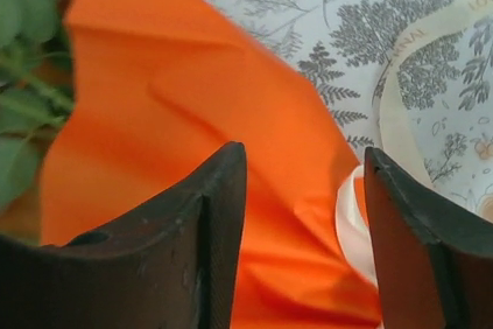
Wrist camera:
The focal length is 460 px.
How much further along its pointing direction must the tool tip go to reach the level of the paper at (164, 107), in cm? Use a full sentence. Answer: The forward distance from the fingertips along the gripper's pointing direction to the paper at (164, 107) is 9.8 cm.
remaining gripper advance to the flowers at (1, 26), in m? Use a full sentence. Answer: In the pointing direction, the distance still to close between the jaws and the flowers at (1, 26) is 0.123 m.
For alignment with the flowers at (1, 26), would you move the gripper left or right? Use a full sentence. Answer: Relative to my fingers, the flowers at (1, 26) is on my left.
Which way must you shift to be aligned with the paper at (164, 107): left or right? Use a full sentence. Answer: Relative to my fingers, the paper at (164, 107) is on my left.
